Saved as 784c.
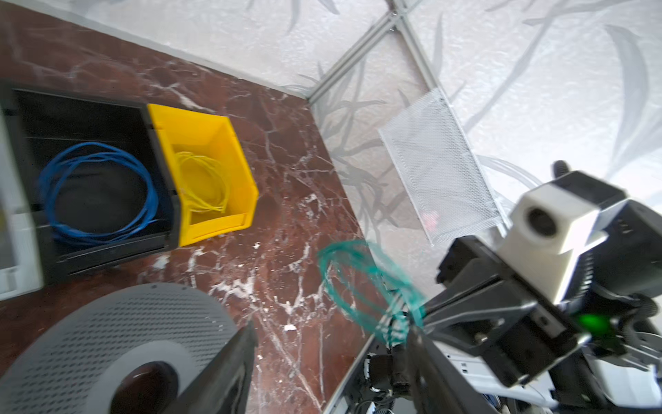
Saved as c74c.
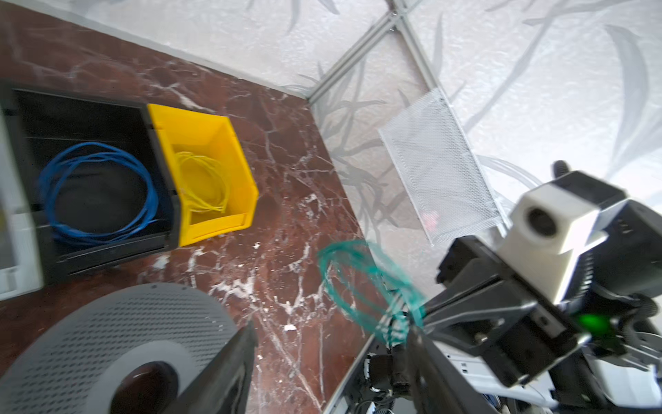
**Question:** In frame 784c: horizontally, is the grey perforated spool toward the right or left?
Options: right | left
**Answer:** left

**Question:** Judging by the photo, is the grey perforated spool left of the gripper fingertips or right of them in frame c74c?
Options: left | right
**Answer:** left

